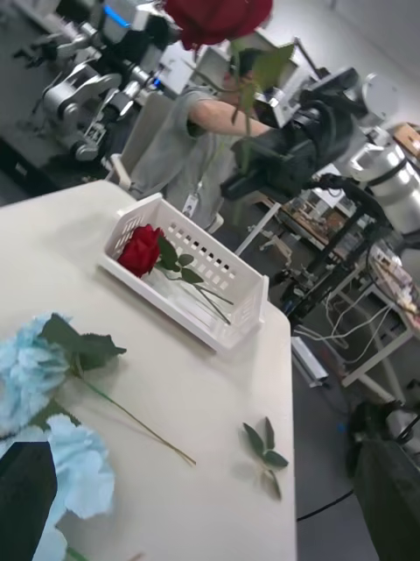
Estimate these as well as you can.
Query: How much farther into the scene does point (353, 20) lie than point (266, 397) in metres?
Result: 4.19
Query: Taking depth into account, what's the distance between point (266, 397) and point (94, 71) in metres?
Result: 2.07
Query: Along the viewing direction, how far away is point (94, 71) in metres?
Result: 1.97
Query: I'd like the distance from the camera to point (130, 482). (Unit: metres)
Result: 0.42
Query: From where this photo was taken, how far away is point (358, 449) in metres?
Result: 2.09
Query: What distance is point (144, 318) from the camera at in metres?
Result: 0.68
